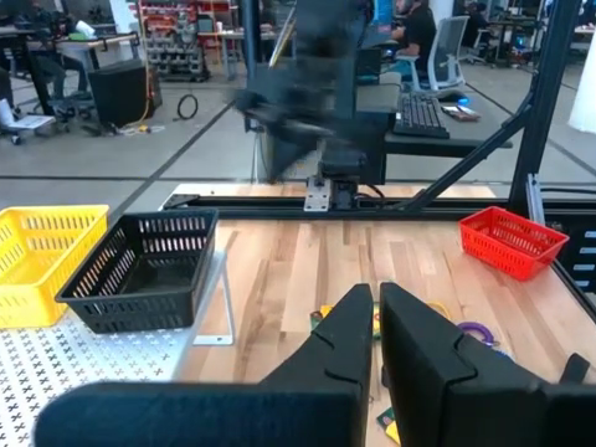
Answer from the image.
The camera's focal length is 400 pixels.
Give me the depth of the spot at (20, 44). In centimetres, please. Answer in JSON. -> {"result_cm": 425.9}
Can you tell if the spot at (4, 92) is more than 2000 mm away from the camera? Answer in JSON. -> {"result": true}
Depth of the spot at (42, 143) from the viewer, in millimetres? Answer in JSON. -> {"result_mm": 4171}
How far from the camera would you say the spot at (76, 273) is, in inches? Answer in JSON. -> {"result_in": 14.7}
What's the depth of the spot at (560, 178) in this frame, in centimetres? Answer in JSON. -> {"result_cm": 271.9}
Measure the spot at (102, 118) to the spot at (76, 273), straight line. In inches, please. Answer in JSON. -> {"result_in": 188.3}
